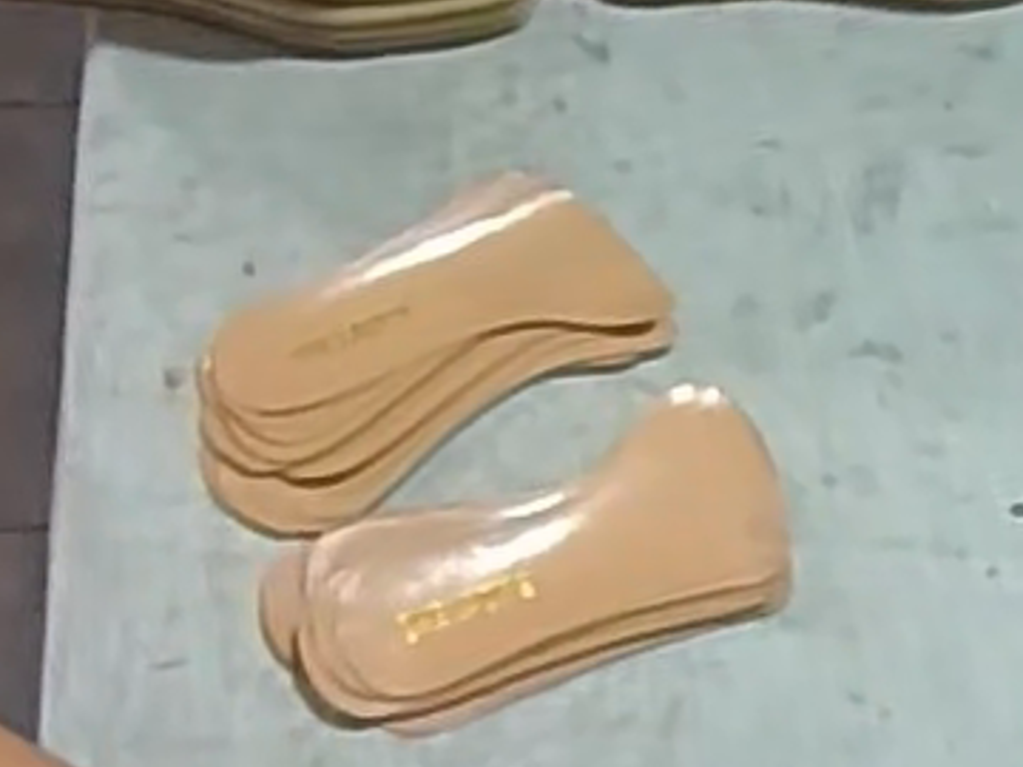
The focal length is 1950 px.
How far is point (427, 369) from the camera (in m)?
0.687
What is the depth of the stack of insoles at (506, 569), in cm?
64.0
